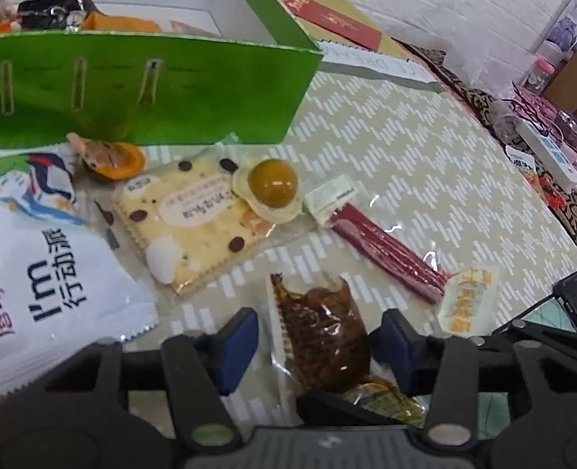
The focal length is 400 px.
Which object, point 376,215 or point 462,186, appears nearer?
point 376,215

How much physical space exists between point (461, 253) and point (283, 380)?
0.162 meters

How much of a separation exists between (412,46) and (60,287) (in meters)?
0.884

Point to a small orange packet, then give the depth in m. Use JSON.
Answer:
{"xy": [112, 160], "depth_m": 0.176}

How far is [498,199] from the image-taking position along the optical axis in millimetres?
329

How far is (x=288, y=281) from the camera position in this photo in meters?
0.191

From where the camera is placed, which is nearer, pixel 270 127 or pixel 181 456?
pixel 181 456

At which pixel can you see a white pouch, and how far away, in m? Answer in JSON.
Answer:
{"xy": [39, 270], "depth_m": 0.117}

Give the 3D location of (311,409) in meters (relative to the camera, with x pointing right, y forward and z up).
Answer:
(0.007, 0.136, -0.063)

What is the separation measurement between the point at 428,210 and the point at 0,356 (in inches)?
10.33

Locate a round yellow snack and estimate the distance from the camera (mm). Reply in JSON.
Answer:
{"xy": [271, 183], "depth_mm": 191}

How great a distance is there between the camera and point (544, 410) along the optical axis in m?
0.058

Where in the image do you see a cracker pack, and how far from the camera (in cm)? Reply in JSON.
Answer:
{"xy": [195, 216], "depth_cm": 17.8}

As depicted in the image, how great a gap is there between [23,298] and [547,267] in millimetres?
353

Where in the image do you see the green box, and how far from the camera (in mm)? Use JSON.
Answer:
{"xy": [103, 103], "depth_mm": 176}

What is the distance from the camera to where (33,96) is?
154mm

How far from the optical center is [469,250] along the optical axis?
0.260 meters

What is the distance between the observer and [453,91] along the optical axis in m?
0.704

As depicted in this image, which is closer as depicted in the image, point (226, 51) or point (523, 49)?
point (226, 51)

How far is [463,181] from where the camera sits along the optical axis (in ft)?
1.047

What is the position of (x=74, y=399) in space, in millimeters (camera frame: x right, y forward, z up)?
(-43, 67, -32)

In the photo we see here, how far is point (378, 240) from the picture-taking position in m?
0.220
